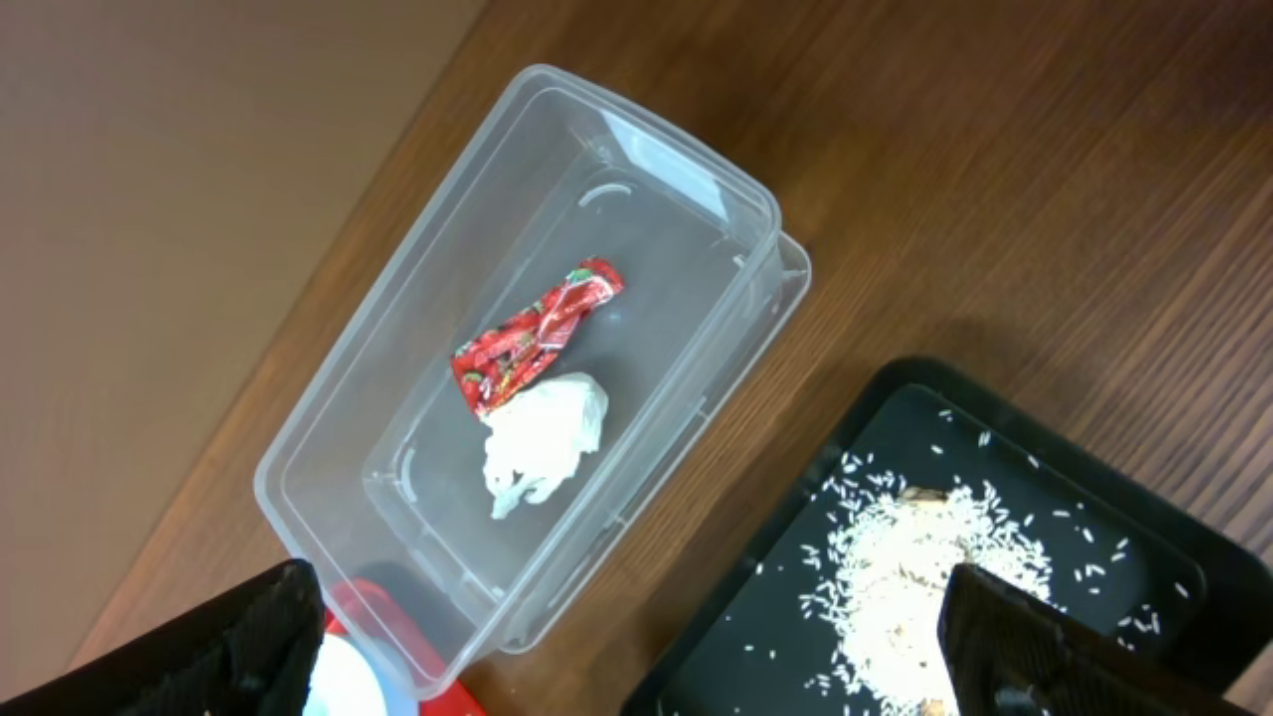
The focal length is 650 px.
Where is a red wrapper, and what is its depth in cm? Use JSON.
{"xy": [534, 337], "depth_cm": 43.1}
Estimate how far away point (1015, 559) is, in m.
0.332
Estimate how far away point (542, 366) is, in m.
0.431
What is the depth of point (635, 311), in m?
0.429
